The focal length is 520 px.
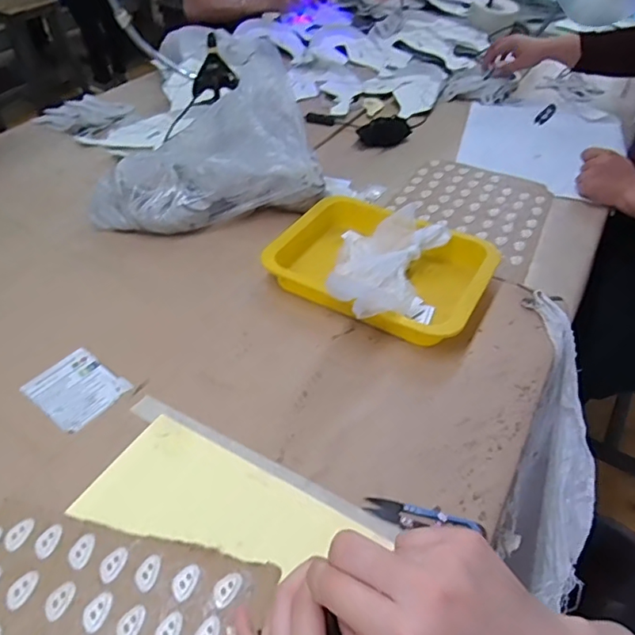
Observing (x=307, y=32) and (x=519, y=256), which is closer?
(x=519, y=256)

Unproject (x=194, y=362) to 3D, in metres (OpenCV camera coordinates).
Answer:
(-0.129, 0.047, 0.549)

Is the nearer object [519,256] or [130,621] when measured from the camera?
[130,621]

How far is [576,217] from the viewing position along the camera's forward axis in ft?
2.72

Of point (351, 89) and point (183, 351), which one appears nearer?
point (183, 351)

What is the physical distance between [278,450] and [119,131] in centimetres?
78.7

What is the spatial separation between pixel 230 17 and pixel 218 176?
88.3 cm

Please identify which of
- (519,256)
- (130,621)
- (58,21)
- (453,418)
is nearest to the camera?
(130,621)

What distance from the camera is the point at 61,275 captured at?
0.66 meters

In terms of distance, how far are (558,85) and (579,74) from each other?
0.05m

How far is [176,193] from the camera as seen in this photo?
0.68 m

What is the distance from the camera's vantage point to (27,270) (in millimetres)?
658

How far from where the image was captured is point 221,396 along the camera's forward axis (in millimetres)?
520

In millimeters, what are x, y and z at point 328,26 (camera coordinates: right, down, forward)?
(28, -758, 1367)

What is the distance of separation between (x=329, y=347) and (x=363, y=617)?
0.35 meters

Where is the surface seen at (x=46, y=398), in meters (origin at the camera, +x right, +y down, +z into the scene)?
(-0.264, 0.079, 0.512)

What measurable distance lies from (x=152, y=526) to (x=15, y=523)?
109 millimetres

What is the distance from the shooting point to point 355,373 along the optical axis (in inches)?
21.42

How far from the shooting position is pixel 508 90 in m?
1.18

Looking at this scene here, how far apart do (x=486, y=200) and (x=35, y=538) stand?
2.489 feet

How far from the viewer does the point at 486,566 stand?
0.25m

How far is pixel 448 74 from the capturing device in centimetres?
120.3

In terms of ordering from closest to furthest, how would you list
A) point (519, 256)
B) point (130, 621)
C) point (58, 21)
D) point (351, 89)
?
point (130, 621), point (519, 256), point (351, 89), point (58, 21)
